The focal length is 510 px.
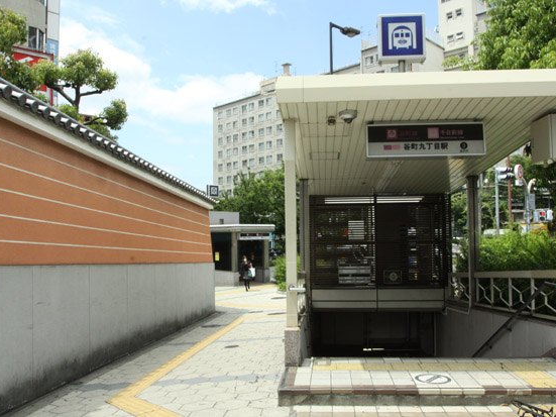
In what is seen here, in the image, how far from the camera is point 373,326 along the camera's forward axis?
12.5 meters

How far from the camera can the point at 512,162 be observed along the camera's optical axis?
1669 inches

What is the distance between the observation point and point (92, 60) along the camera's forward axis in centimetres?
1596

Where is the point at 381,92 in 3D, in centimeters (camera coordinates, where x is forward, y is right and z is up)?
(596, 121, 135)

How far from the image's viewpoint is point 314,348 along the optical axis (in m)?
12.3

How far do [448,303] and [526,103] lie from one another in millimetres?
5826

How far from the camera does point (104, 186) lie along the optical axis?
8.47 metres

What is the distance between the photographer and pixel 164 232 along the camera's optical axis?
11654mm

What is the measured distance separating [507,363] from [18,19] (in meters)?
14.1

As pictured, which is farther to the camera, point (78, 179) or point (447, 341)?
point (447, 341)

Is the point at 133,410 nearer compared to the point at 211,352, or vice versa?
the point at 133,410

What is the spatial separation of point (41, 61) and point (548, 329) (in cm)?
1502

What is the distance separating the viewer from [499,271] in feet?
28.2

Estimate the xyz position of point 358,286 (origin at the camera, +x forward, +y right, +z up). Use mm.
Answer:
(11229, 1777, -1709)

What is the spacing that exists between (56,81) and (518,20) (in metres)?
12.8

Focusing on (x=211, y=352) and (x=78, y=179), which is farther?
(x=211, y=352)

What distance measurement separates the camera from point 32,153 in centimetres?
625

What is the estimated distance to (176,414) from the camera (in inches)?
209

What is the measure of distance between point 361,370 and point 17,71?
12.3 metres

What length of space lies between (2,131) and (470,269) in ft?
26.1

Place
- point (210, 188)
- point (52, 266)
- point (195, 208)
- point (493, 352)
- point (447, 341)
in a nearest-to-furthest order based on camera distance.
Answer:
1. point (52, 266)
2. point (493, 352)
3. point (447, 341)
4. point (195, 208)
5. point (210, 188)

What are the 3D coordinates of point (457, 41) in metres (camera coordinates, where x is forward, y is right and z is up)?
(64.06, 22.62, 20.96)

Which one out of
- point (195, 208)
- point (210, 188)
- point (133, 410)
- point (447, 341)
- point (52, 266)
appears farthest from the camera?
point (210, 188)
